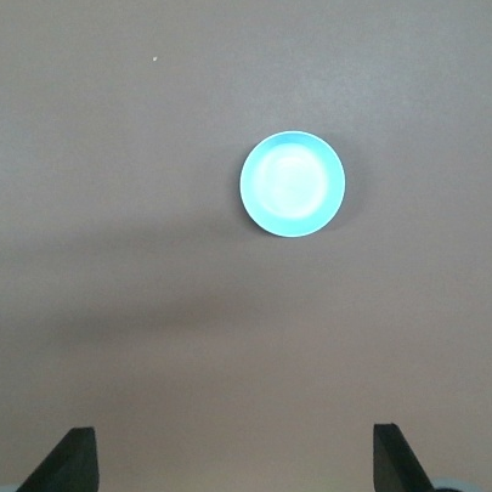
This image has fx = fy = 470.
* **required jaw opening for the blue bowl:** 12 cm
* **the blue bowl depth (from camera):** 57 cm
